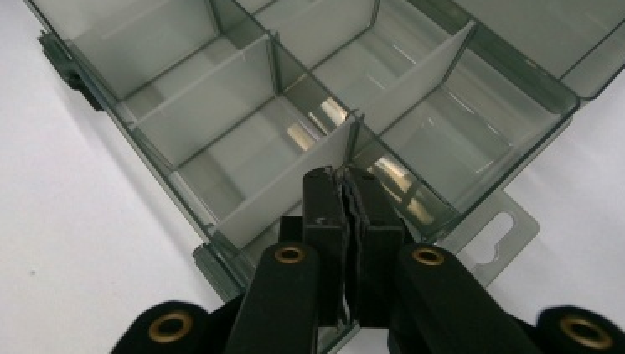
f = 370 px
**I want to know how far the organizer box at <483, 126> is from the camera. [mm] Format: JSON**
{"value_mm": 168}

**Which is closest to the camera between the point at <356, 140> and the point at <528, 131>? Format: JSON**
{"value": "point at <356, 140>"}

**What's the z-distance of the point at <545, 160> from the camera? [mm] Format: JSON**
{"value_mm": 165}

